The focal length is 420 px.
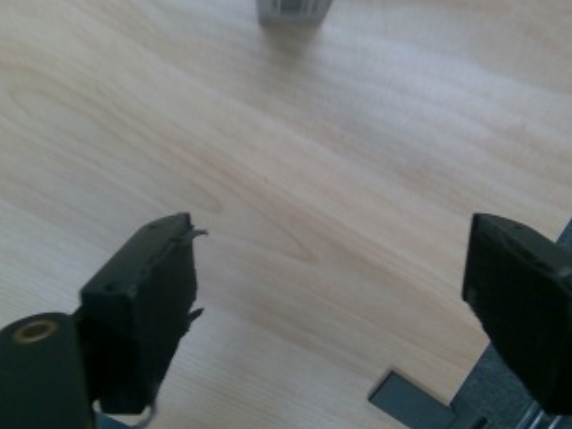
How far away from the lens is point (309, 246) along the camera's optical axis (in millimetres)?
195

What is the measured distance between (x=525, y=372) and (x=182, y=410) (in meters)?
0.179

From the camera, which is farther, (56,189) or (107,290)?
(56,189)

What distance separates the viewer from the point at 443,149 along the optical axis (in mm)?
187

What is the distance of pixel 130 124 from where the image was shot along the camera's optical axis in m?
0.185

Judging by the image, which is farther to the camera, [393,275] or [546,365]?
[393,275]

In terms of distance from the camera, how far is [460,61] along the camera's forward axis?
181 mm

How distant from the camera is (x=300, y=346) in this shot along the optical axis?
0.669ft

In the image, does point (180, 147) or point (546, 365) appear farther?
point (180, 147)

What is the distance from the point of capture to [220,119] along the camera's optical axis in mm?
185

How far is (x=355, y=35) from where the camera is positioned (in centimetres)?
17.9

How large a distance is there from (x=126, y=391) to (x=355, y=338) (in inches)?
5.86

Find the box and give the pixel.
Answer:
(300, 6)

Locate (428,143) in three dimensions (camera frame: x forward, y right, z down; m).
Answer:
(0.187, 0.065, -0.032)

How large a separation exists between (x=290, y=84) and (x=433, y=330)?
0.136 metres

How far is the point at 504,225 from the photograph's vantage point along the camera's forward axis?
9.1 centimetres

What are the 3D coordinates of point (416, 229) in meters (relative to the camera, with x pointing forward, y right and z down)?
(0.194, 0.062, 0.007)

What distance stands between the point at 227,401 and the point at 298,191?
112 millimetres
